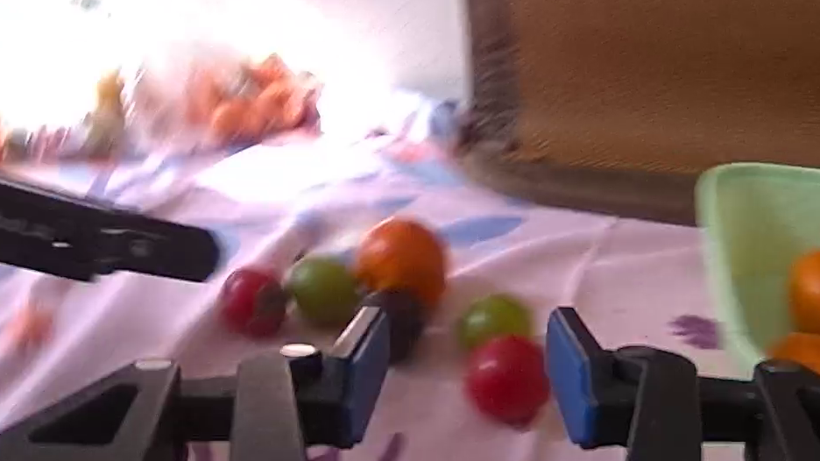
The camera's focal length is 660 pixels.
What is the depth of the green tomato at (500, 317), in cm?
23.4
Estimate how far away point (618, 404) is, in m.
0.089
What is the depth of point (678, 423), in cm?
7.4
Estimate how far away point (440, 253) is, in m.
0.262
